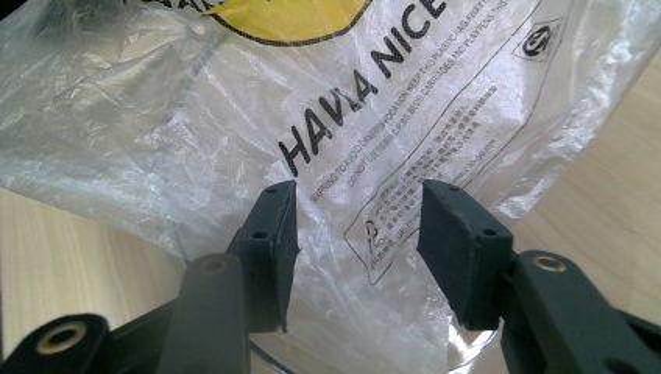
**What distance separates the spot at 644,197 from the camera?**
23.7 centimeters

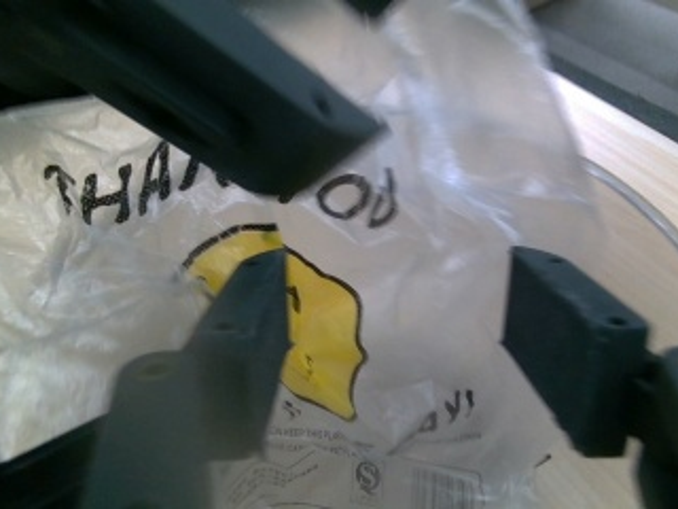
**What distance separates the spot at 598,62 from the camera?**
153.0 centimeters

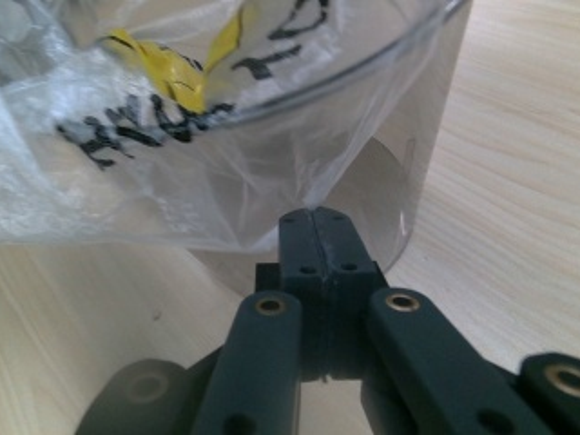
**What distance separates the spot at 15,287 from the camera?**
27.1 centimeters

